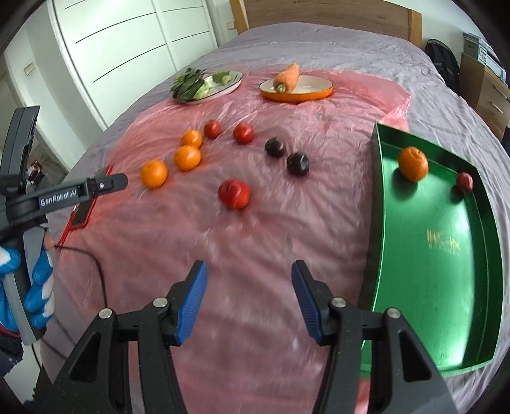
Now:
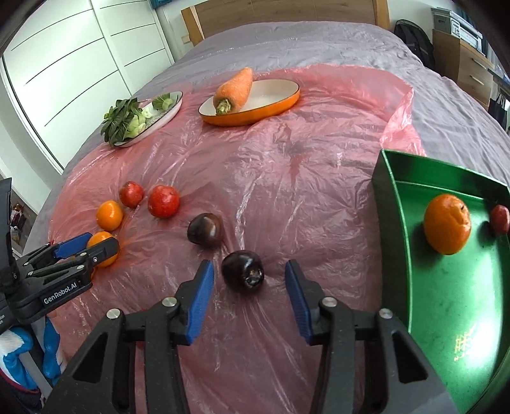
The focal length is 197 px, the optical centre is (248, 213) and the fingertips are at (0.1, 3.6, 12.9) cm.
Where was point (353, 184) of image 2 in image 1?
[358, 140]
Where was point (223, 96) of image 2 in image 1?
[281, 81]
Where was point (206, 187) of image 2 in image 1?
[273, 129]
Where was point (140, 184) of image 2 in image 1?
[219, 124]
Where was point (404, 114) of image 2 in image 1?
[399, 110]
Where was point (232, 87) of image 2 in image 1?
[287, 76]
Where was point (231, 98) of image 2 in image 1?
[287, 84]
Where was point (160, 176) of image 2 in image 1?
[236, 121]
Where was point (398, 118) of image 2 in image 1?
[395, 112]
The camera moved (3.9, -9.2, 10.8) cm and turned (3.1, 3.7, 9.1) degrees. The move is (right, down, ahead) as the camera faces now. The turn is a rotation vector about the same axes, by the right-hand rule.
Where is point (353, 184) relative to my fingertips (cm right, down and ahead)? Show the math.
In image 1: (358, 140)
Lens distortion: too large to triangulate
Depth: about 14.5 cm
Right of the camera: about 8.6 cm
Down from the camera: about -2.4 cm
Offset = (right, down, depth) - fingertips = (8.6, -2.4, 14.5) - (0.1, 3.6, 12.9) = (8.5, -6.0, 1.6) cm
If I closed now, would that point be between the fingertips? no
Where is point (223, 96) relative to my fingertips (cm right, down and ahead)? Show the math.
In image 1: (281, 81)
Lens distortion: too large to triangulate
Depth: about 24.6 cm
Right of the camera: about -3.7 cm
Down from the camera: about -17.0 cm
Offset = (right, down, depth) - fingertips = (-3.7, -17.0, 24.6) - (0.1, 3.6, 12.9) = (-3.8, -20.6, 11.7) cm
If I closed now, would that point be between the fingertips? no
